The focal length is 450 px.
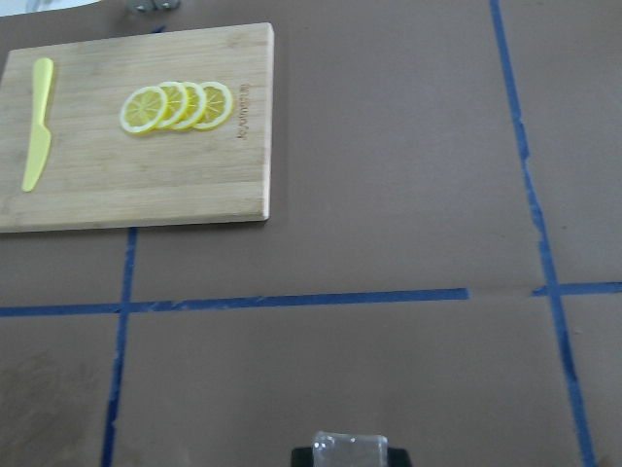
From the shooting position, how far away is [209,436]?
0.386 meters

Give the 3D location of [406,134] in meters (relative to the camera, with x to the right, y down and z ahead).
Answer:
(0.097, -0.100, 0.464)

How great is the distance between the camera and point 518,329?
384 mm

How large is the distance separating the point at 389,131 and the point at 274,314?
0.220 m

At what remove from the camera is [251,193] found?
0.443m

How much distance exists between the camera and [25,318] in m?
0.446

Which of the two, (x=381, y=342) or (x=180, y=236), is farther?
(x=180, y=236)

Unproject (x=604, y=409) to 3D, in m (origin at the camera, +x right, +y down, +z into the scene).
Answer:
(0.233, 0.141, 0.355)

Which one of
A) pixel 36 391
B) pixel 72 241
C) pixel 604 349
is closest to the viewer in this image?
pixel 604 349

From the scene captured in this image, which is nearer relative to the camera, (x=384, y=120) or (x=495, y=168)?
(x=495, y=168)

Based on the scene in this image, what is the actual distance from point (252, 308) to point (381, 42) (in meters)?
0.329

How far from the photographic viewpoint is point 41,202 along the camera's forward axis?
47.1 centimetres

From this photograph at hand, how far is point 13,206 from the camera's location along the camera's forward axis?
0.473 m

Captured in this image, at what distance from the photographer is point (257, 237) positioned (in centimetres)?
44.4

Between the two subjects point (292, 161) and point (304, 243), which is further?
point (292, 161)

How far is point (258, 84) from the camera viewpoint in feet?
1.599

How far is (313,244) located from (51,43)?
44.1 centimetres

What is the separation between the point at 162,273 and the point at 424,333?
255mm

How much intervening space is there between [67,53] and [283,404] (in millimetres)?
477

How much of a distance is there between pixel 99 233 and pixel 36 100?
0.183 meters

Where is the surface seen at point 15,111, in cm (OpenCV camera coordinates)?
(-34.4, -14.0, 51.8)

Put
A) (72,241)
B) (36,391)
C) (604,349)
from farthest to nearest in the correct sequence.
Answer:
1. (72,241)
2. (36,391)
3. (604,349)

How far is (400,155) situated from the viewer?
0.456 metres
